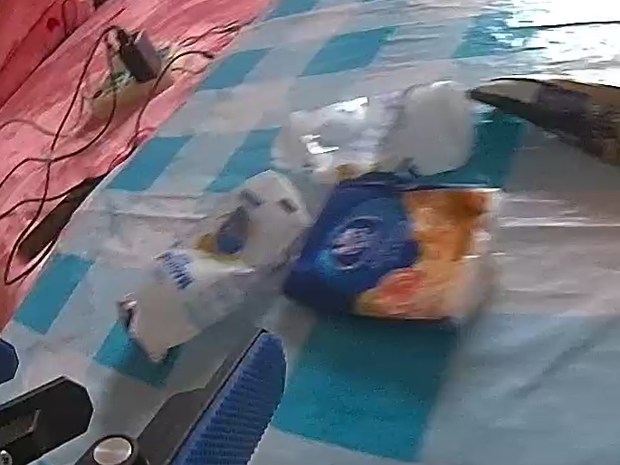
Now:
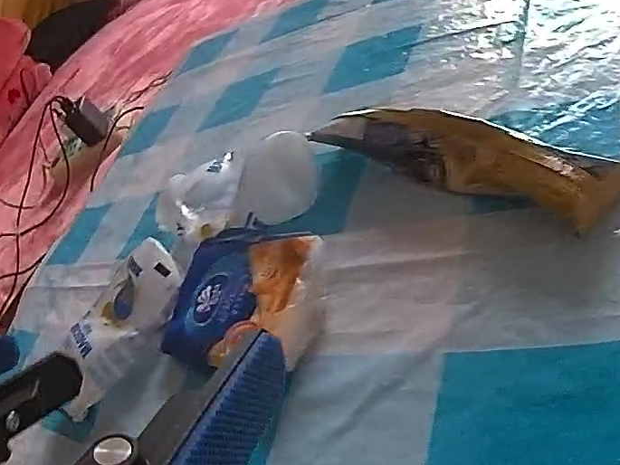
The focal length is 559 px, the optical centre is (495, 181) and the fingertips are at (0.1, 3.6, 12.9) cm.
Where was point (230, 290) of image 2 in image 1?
[384, 235]
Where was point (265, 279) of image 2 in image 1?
[429, 227]
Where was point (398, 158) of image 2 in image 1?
[569, 128]
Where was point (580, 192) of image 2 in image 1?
out of view
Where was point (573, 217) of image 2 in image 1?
out of view
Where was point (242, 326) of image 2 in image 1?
[402, 274]
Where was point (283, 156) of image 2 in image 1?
[446, 106]
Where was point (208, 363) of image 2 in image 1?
[353, 310]
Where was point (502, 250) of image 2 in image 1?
out of view
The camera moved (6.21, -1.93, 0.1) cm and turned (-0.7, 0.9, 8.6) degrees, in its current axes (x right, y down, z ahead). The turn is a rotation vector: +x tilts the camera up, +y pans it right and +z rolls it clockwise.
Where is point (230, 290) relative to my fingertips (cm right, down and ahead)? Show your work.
In image 1: (384, 235)
Lens distortion: too large to triangulate
Depth by eye ≈ 19.5 cm
Right of the camera ≈ -10.2 cm
Down from the camera ≈ 4.2 cm
Offset = (right, down, depth) - fingertips = (-10.2, 4.2, 19.5) - (0.1, 3.6, 12.9) = (-10.3, 0.6, 6.6) cm
Would closing now pinch that exact spot? no
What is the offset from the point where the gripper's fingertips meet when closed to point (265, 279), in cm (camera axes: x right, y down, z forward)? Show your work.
In image 1: (429, 227)
Lens distortion: too large to triangulate
Depth by eye ≈ 19.4 cm
Right of the camera ≈ -8.6 cm
Down from the camera ≈ 3.7 cm
Offset = (right, down, depth) - fingertips = (-8.6, 3.7, 19.4) - (0.1, 3.6, 12.9) = (-8.7, 0.1, 6.5) cm
Would closing now pinch that exact spot? no
